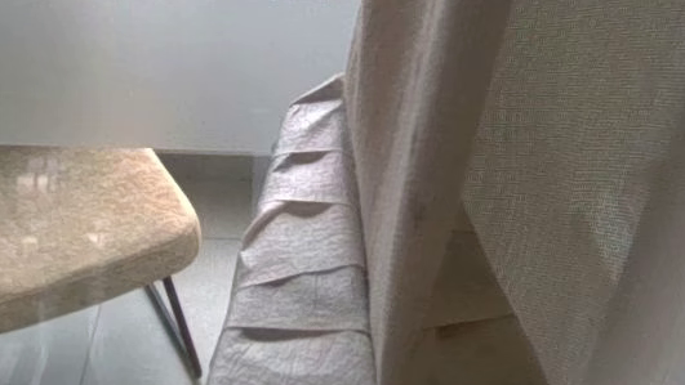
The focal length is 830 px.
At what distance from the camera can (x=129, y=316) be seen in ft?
5.864

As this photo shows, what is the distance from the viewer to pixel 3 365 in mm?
1673

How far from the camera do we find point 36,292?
135.1cm

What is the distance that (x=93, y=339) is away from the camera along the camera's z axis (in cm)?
173.9

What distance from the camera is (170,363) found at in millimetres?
1706
